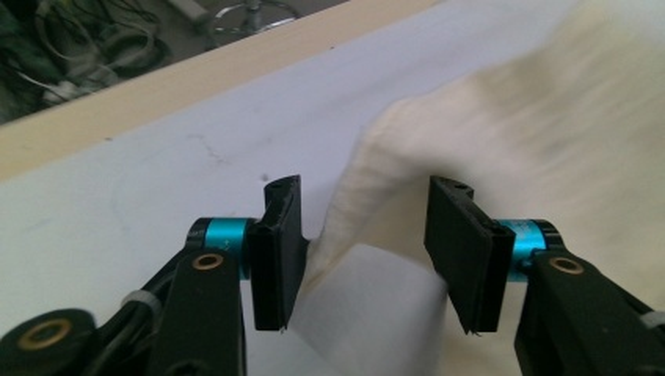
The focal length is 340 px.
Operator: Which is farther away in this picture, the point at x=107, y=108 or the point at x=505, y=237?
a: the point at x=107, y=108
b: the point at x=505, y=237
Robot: a
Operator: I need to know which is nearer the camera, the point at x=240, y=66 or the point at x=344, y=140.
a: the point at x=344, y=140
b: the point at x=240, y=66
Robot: a
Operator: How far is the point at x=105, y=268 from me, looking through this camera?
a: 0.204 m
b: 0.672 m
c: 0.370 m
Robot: a
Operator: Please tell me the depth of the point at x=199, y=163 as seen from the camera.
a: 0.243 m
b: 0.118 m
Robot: a
